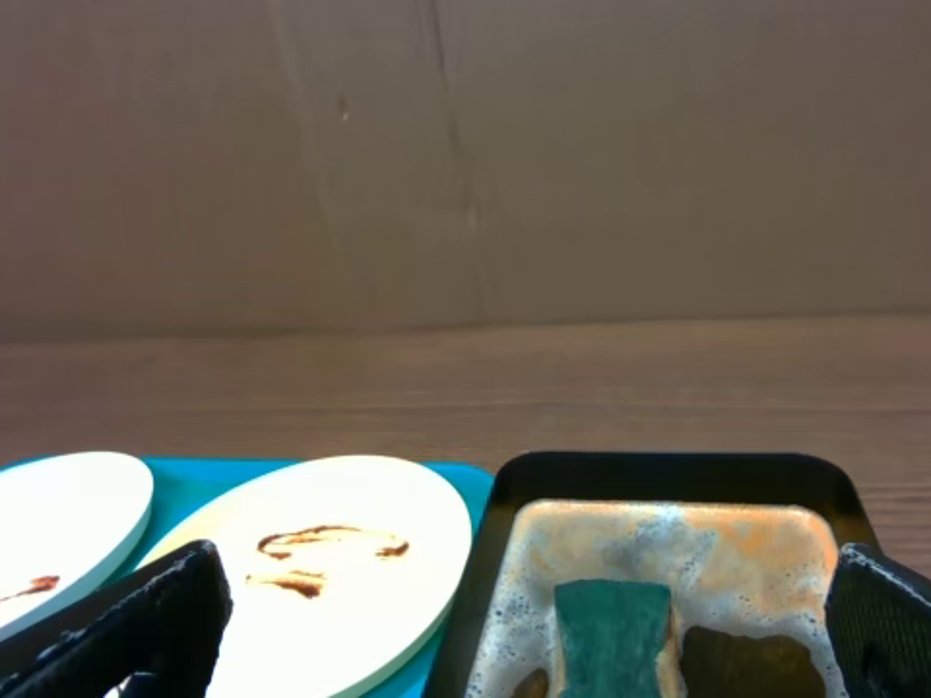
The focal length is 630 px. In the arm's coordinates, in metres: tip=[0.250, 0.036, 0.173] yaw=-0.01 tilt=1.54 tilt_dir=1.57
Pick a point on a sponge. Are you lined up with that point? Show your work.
Sponge: at (611, 631)
Going straight down, the gripper lands: below the image
Error right in the image ≈ 0.020 m
Error up in the image ≈ 0.116 m
Image right, in the arm's axes = (cos(yaw), sin(yaw)) = (cos(-0.01), sin(-0.01)) = (1.000, -0.010)
Image up, in the arm's axes = (-sin(yaw), cos(yaw)) = (0.010, 1.000)
Move = error right × image right + error up × image up = 0.020 × (1.000, -0.010) + 0.116 × (0.010, 1.000) = (0.021, 0.116) m
Goal = tip + move = (0.250, 0.036) + (0.021, 0.116) = (0.271, 0.152) m
Length of the move = √(0.021² + 0.116²) = 0.118 m
Lined up (within 0.02 m)? 0.118 ≥ 0.02, so no
